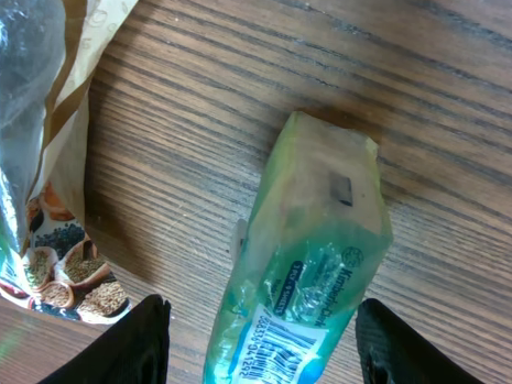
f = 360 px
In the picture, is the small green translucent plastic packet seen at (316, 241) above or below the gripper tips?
above
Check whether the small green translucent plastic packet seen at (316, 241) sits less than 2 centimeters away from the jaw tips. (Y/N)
N
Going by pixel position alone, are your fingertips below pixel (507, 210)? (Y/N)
Y
